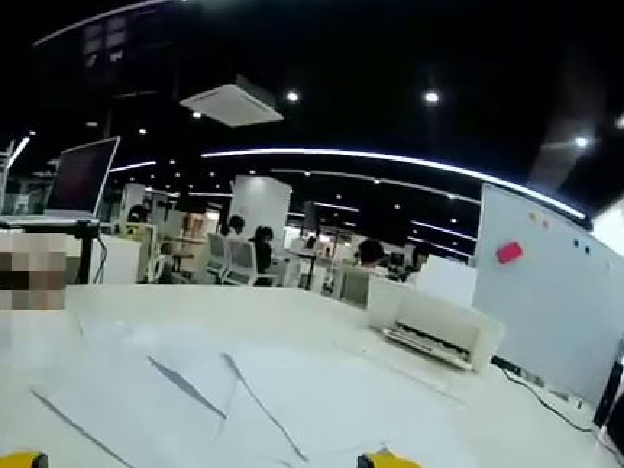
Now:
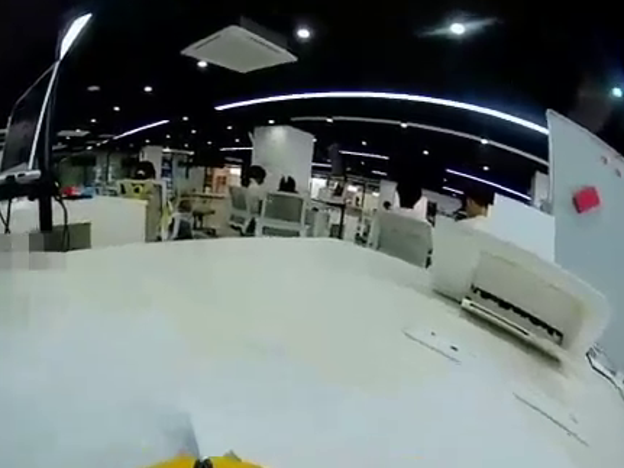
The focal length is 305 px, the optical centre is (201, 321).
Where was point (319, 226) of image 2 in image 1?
[289, 276]
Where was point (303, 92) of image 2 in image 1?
[285, 147]
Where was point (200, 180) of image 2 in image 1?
[178, 222]
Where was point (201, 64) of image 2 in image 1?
[196, 115]
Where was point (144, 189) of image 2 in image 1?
[137, 231]
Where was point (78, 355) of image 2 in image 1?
[185, 337]
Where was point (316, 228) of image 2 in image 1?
[286, 278]
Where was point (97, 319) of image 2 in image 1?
[181, 325]
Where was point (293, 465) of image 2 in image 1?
[282, 371]
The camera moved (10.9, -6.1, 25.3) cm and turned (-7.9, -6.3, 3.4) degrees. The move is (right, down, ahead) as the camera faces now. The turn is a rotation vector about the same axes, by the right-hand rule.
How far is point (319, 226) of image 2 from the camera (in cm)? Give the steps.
Match in image 1: (289, 276)
Lens distortion: too large to triangulate
Depth by eye: about 308.3 cm
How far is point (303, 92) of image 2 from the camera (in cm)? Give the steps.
Match in image 1: (285, 147)
Lens distortion: too large to triangulate
Depth by eye: about 334.3 cm
